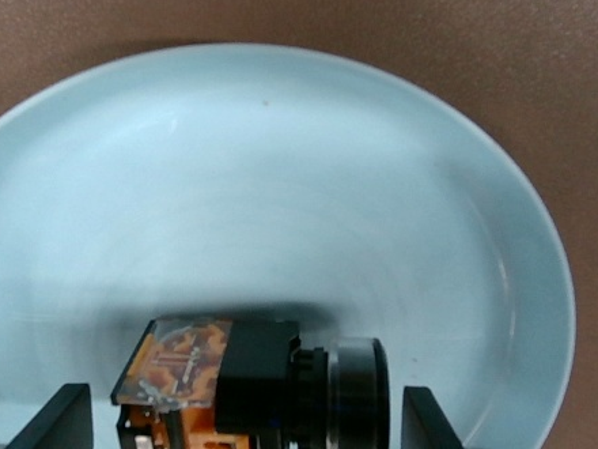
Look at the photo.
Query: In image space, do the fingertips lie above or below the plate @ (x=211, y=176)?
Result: below
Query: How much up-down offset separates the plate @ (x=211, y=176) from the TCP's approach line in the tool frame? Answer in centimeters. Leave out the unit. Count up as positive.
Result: +7.5
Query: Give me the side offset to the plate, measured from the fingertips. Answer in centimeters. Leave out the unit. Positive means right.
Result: -0.8
